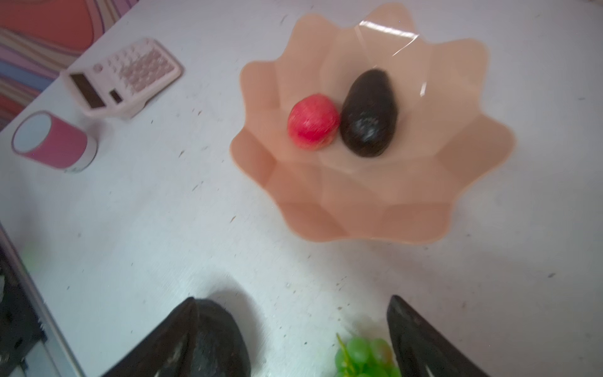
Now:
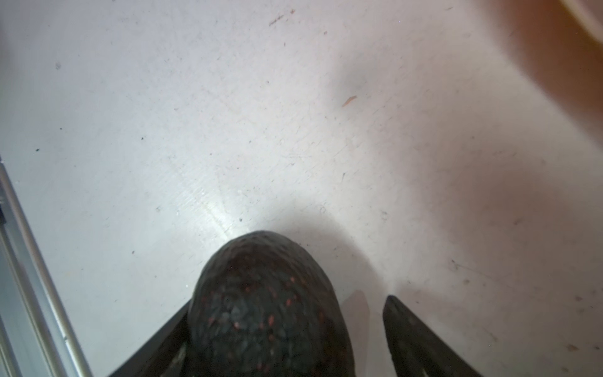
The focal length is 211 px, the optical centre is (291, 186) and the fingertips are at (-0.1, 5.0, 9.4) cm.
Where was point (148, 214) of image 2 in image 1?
[138, 306]
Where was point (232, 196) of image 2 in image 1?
[183, 282]
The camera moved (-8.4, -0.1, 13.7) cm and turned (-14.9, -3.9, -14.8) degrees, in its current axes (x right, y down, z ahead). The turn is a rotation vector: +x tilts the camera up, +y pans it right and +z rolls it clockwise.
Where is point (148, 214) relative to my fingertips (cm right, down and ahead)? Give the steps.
Same point in image 1: (138, 306)
Lens distortion: small, but non-square pixels can throw off triangulation
Estimated depth ≈ 13.3 cm
Right of the camera ≈ -9.0 cm
Down from the camera ≈ 1.6 cm
Offset = (right, down, depth) - fingertips = (-9.0, 1.6, 13.3) - (-0.1, 5.0, 9.4) = (-8.9, -3.4, 3.9) cm
Between the fingers? no
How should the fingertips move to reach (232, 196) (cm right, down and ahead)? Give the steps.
Same point in image 1: (183, 282)
Lens distortion: small
Without the rotation = (183, 282) rotated by (14.9, 3.9, 14.8) degrees = (194, 195)
Shift in x = 194 - 232 = -38 px
Pixels from centre = 194 - 291 = -97 px
Depth = (focal length · move right - pixels from centre · move ahead) / shift = (211 · (-8.4) - (-97) · 13.7) / (-38) = (-1772.4 - (-1328.9)) / (-38) = -443.5 / (-38) = 11.7 cm
Right of the camera = (x - centre x) · depth / focal length = (232 - 291) · 11.7 / 211 = -3.3 cm
Down from the camera = (y - centre y) · depth / focal length = (196 - 186) · 11.7 / 211 = 0.6 cm
Offset = (right, down, depth) - fingertips = (-3.3, 0.6, 11.7) - (-0.1, 5.0, 9.4) = (-3.2, -4.4, 2.3) cm
Between the fingers? no
